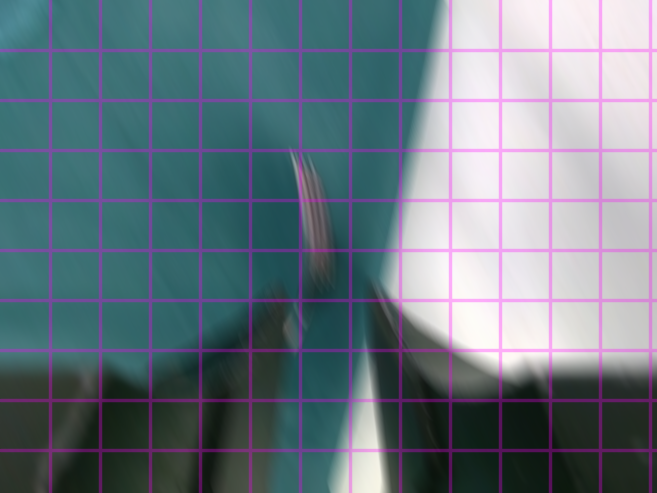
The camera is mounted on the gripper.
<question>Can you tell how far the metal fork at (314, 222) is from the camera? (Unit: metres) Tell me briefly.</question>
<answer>It's roughly 0.167 m from the lens.</answer>
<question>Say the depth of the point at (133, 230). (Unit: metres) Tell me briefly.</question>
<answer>0.180 m.</answer>
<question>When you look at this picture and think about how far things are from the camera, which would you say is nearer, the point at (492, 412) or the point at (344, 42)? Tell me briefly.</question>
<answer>the point at (492, 412)</answer>
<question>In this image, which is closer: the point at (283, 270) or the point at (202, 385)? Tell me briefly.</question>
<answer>It's the point at (202, 385).</answer>
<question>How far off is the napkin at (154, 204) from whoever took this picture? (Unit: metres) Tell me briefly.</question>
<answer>The napkin at (154, 204) sits about 0.178 m away.</answer>
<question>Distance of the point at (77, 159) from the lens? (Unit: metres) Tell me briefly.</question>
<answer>0.180 m, roughly.</answer>
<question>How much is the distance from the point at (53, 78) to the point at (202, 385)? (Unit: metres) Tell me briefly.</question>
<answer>0.185 m or so.</answer>
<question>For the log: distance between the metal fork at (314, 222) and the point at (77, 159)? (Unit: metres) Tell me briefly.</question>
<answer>Close to 0.113 m.</answer>
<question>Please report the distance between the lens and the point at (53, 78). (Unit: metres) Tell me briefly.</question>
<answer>The depth is 0.177 m.</answer>
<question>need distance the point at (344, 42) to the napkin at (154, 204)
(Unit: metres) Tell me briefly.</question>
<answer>They're about 0.107 m apart.</answer>
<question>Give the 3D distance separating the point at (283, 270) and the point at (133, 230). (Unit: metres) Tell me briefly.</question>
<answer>Straight line: 0.071 m.</answer>
